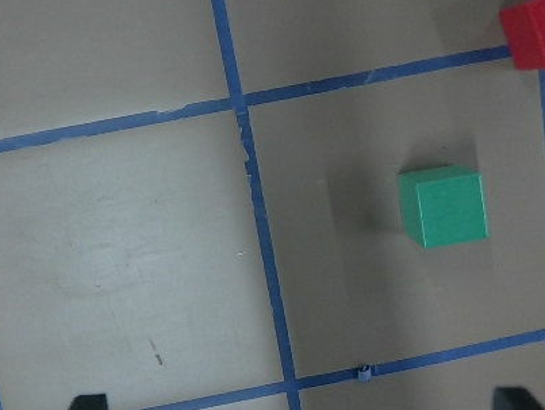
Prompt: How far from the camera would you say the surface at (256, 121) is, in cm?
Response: Approximately 48.6 cm.

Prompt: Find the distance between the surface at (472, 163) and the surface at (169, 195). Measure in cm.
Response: I'd say 24.3 cm.

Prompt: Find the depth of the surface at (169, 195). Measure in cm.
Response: The camera is 49.1 cm from the surface at (169, 195).

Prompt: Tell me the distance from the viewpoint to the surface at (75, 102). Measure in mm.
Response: Maybe 471 mm.

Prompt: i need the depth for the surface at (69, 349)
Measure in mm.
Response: Its depth is about 508 mm.

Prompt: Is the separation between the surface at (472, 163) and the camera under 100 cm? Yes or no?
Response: Yes

